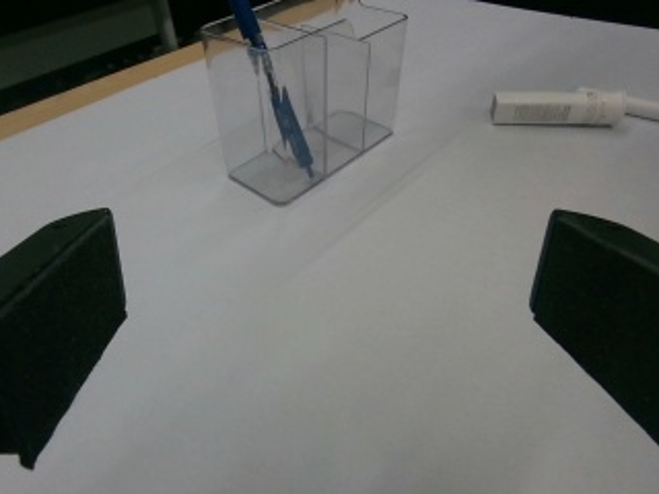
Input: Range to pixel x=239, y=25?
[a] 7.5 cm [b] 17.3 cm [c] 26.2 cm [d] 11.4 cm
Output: c
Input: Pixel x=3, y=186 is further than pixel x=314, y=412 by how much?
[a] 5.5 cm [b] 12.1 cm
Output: b
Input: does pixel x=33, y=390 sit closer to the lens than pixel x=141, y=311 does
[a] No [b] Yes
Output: b
